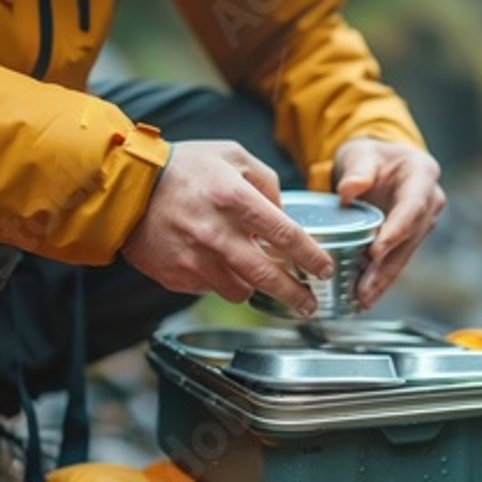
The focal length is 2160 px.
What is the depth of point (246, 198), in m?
1.30
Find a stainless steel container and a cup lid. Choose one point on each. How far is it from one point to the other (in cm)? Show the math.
Stainless steel container: at (337, 242), depth ≈ 138.4 cm
Cup lid: at (330, 214), depth ≈ 142.8 cm
Gap in the image plane ≈ 1.9 cm
Depth gap = 142.8 - 138.4 = 4.4 cm
Distance = sqrt(gap in the image plane^2 + depth gap^2) = sqrt(1.9^2 + 4.4^2) = 4.8 cm
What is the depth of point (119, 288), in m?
1.61
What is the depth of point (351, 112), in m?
1.61
